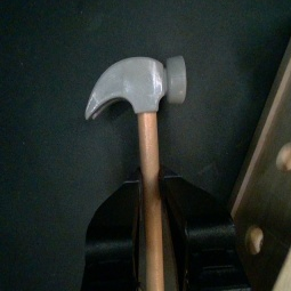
ok so pixel (221,227) and pixel (221,95), which one is further away from the camera in this shot pixel (221,95)
Less than 10 centimetres between the lens and the tabletop at (46,67)? Write 1 for yes and 0 for no. 0
depth from camera for pixel (43,235) 18.9 centimetres
Looking at this photo, is pixel (157,23) farther from the camera than pixel (51,251)? Write 1 for yes and 0 for no. 0
I'd like the distance from the camera to pixel (66,14). 16.7 centimetres
